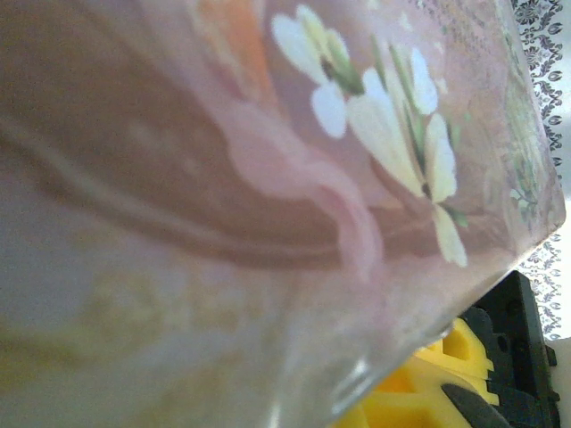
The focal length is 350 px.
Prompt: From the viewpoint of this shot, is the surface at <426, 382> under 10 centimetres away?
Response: yes

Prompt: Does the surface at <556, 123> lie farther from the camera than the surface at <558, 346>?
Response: yes

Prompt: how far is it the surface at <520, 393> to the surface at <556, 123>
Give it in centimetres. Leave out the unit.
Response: 52.1

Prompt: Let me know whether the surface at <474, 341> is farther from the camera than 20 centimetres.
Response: no

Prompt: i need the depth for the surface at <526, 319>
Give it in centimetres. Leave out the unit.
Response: 13.4

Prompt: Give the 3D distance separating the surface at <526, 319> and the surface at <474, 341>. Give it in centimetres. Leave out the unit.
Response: 3.2

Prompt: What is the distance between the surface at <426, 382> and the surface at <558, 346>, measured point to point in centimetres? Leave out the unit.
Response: 11.3

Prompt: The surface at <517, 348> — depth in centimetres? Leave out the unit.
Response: 12.9

